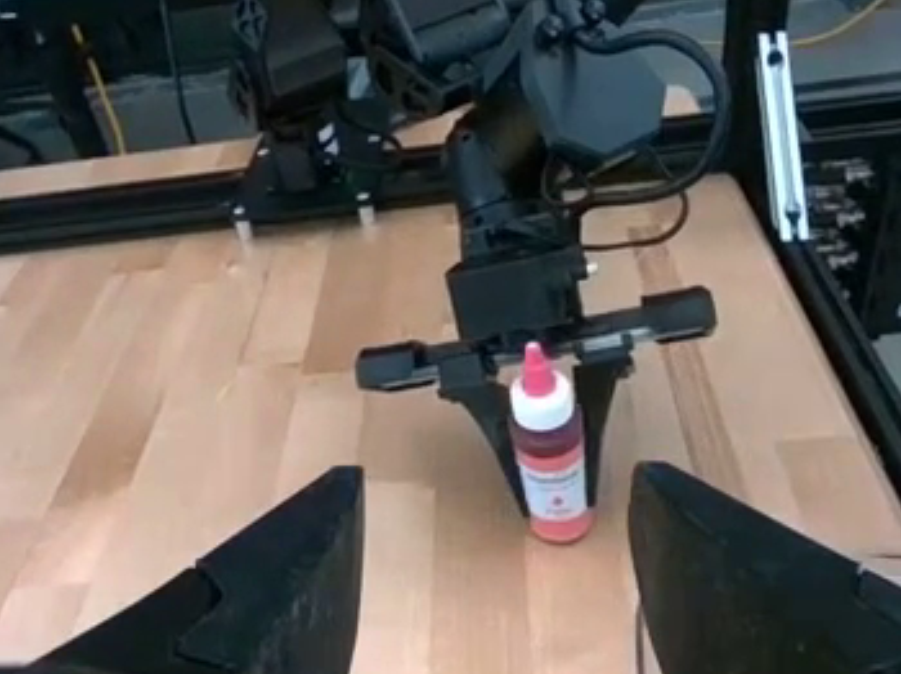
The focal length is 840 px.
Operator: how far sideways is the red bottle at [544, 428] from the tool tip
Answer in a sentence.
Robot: The lateral offset of the red bottle at [544, 428] from the gripper fingertips is 4.0 cm to the right.
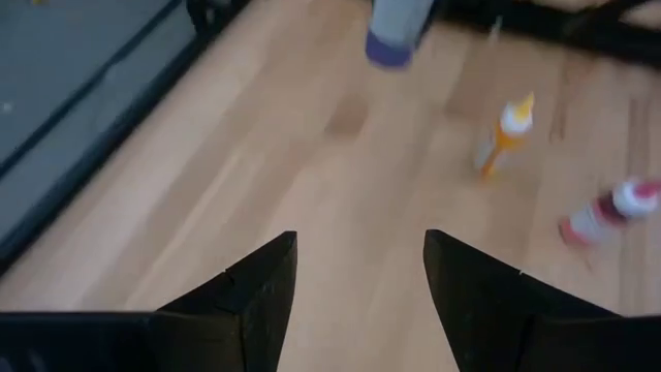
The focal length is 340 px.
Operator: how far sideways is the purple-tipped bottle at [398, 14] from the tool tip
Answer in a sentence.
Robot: The lateral offset of the purple-tipped bottle at [398, 14] from the gripper fingertips is 3.1 cm to the right.
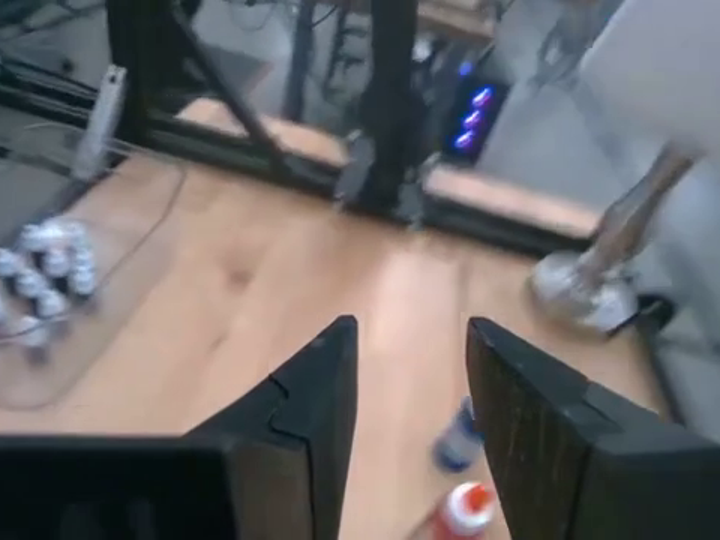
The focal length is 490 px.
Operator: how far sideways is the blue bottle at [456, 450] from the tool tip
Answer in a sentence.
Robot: The lateral offset of the blue bottle at [456, 450] from the gripper fingertips is 6.8 cm to the right.
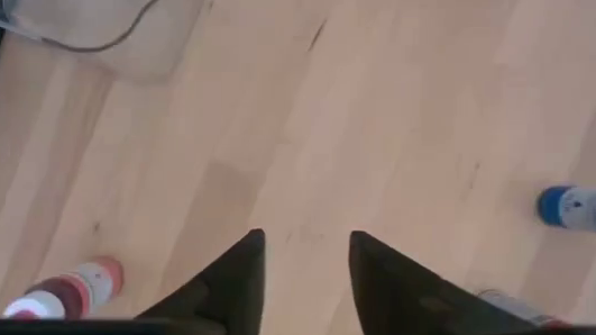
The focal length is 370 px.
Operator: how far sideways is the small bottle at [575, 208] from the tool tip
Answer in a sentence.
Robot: The lateral offset of the small bottle at [575, 208] from the gripper fingertips is 21.7 cm to the right.
